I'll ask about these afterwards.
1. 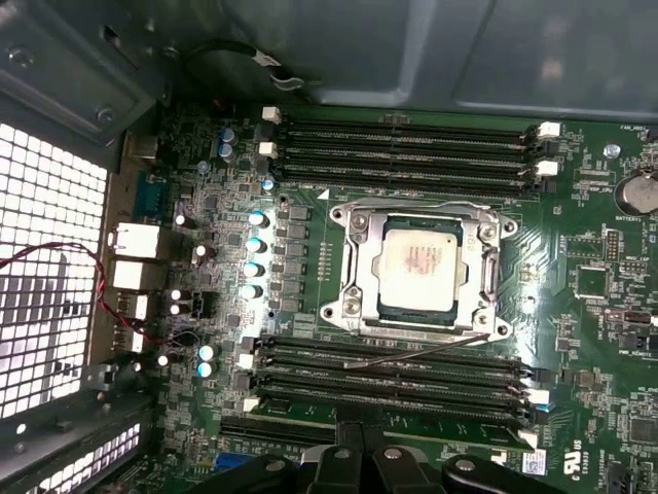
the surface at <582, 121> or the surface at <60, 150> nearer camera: The surface at <60, 150>
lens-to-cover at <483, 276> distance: 21.5 centimetres
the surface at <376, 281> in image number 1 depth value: 21.9 centimetres
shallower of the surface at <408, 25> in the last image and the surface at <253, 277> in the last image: The surface at <408, 25> in the last image
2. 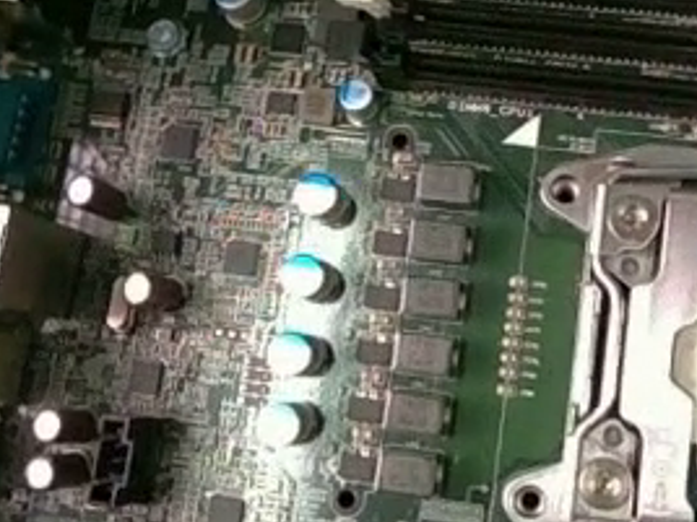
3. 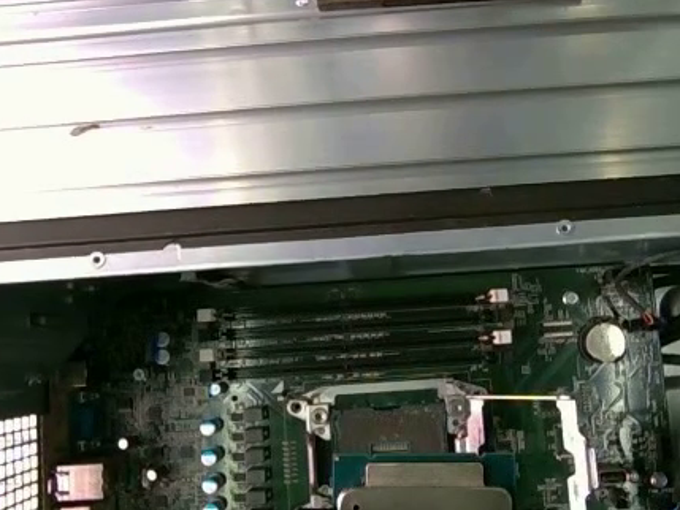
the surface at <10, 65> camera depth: 39.4 centimetres
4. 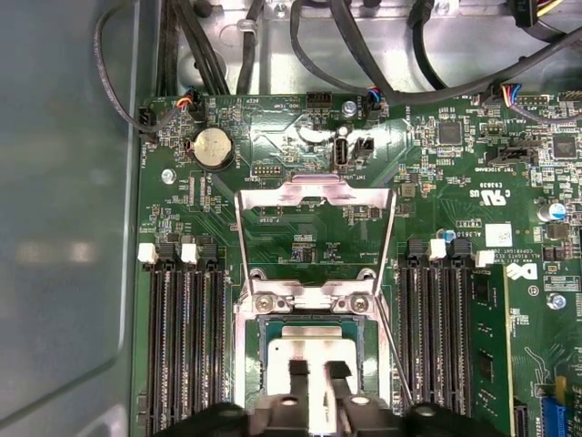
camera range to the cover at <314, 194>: 13.6 centimetres
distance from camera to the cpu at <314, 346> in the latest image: 17.0 centimetres
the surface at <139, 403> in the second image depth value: 19.9 centimetres
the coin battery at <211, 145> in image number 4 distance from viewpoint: 18.3 centimetres
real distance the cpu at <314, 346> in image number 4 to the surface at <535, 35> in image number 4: 18.4 centimetres
